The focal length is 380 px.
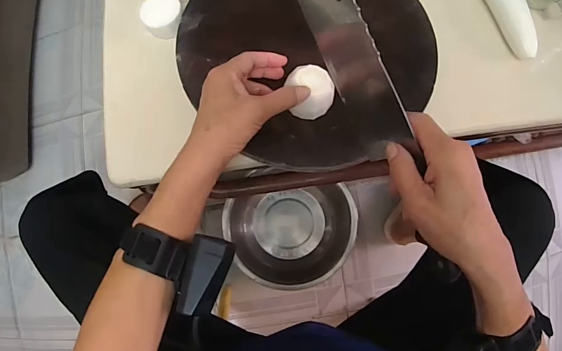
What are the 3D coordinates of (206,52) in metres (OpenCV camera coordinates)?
(-0.086, -0.146, 0.427)

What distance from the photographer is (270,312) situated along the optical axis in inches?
33.41

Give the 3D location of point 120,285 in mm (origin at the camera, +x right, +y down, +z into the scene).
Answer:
(-131, 90, 283)

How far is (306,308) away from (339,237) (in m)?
0.187

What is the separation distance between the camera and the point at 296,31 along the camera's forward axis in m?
0.432

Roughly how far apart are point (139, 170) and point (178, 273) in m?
0.187

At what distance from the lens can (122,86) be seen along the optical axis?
1.511 ft

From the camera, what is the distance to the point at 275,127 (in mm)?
413

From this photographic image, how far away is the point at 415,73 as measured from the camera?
421 mm

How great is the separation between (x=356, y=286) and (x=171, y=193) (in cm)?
69.8

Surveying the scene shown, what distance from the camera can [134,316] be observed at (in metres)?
0.282

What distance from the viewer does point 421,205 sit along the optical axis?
26.2 cm

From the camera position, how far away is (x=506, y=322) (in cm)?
25.2

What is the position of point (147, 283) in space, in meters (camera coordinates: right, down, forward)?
(-0.110, 0.089, 0.293)

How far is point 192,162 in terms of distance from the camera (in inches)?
12.57
